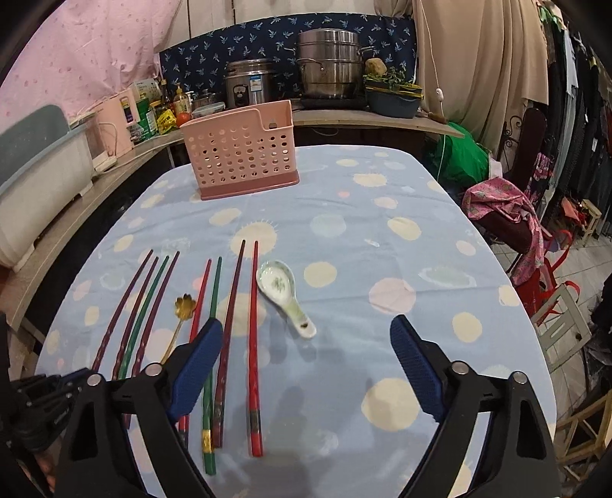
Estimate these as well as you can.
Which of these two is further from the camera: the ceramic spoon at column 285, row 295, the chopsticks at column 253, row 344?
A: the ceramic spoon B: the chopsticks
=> A
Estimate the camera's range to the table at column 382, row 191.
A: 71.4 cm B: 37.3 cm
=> B
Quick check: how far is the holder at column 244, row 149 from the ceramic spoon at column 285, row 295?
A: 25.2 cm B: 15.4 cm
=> A
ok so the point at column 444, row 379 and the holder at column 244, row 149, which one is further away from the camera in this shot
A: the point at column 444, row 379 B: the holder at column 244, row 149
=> B
